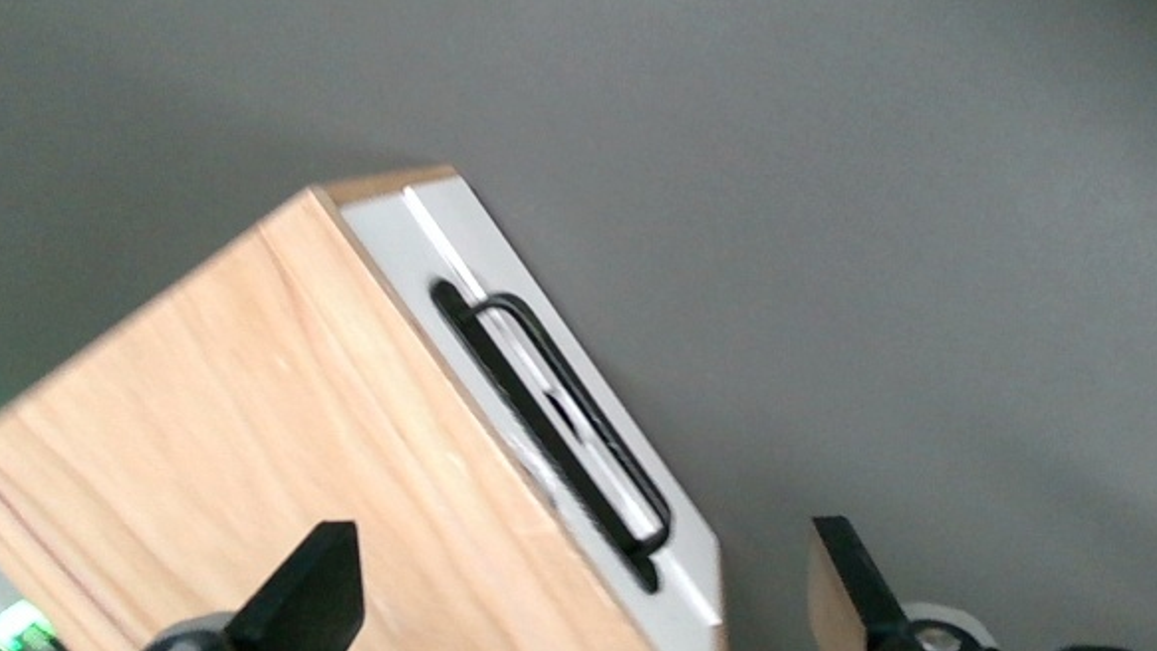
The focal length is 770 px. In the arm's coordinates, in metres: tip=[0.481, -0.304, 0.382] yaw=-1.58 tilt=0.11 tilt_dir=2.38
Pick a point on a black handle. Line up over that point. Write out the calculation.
Black handle: pixel (463, 318)
Spot straight below the gripper: (660, 275)
Gap right in the image ≈ -0.094 m
Gap up in the image ≈ 0.005 m (measured in the arm's xy plane; from this camera angle, the point appears below the landing spot)
Image right, in the arm's axes = (cos(yaw), sin(yaw)) = (cos(-1.58), sin(-1.58)) = (-0.009, -1.000)
Image up, in the arm's axes = (-sin(yaw), cos(yaw)) = (1.000, -0.009)
Move = gap right · image right + gap up · image up = -0.094 · (-0.009, -1.000) + 0.005 · (1.000, -0.009) = (0.006, 0.094) m
Target = tip + move = (0.481, -0.304) + (0.006, 0.094) = (0.487, -0.210) m
Distance to move = √(0.006² + 0.094²) = 0.094 m
Already lined up (within 0.02 m)? 0.094 ≥ 0.02, so no
